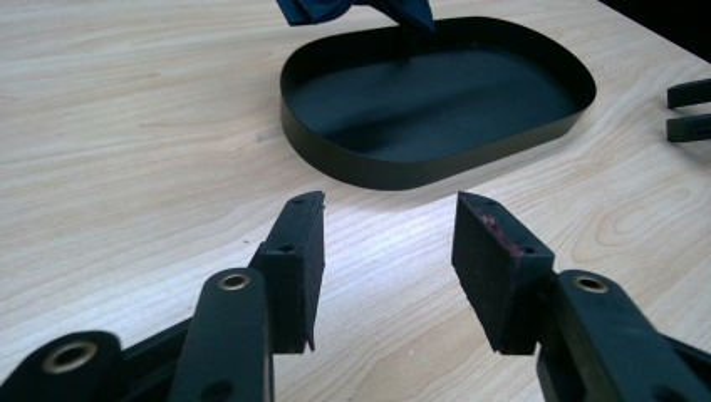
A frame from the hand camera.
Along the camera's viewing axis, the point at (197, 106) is twenty-seven centimetres out.
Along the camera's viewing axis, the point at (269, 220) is twenty-two centimetres out.
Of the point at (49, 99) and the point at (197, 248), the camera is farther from the point at (49, 99).
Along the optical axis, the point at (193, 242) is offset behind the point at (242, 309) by fifteen centimetres.
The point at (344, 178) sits twenty-five centimetres from the camera.
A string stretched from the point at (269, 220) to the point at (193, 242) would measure four centimetres.
